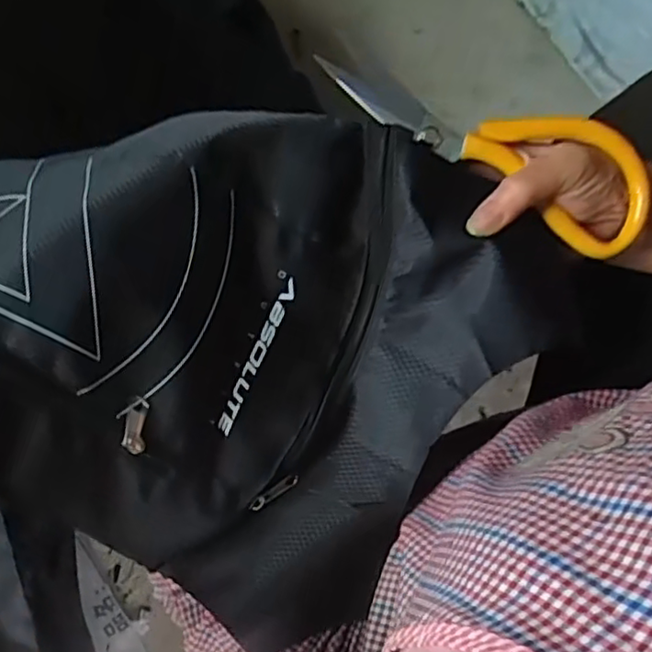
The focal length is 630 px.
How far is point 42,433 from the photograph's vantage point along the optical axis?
0.985ft

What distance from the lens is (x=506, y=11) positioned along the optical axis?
46.98 inches

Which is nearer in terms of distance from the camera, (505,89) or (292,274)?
(292,274)

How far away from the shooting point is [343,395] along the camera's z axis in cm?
38.7

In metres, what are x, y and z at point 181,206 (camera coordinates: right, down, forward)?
(-0.079, -0.060, 0.343)

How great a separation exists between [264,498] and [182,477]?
0.05 meters

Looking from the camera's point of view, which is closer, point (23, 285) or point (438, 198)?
point (23, 285)

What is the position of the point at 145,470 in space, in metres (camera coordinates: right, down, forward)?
(-0.100, 0.079, 0.327)

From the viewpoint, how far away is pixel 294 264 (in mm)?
379

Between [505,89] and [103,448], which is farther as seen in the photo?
[505,89]

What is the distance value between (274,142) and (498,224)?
0.13m

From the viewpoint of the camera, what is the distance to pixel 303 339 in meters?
0.38

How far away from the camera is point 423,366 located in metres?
0.38

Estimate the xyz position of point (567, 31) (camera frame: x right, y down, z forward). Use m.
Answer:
(0.337, -0.410, 1.110)

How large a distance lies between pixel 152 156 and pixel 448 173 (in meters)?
0.16

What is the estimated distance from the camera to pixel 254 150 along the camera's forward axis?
36.2 cm

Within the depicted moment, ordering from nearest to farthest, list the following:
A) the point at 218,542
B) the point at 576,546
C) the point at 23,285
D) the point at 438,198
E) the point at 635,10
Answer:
1. the point at 576,546
2. the point at 23,285
3. the point at 218,542
4. the point at 438,198
5. the point at 635,10

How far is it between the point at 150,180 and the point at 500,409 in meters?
0.29

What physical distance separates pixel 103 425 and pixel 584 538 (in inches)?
8.98

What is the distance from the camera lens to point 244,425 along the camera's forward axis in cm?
36.0

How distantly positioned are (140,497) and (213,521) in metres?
0.04

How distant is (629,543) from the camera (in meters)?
0.20

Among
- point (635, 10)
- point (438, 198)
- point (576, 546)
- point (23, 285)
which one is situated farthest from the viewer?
point (635, 10)
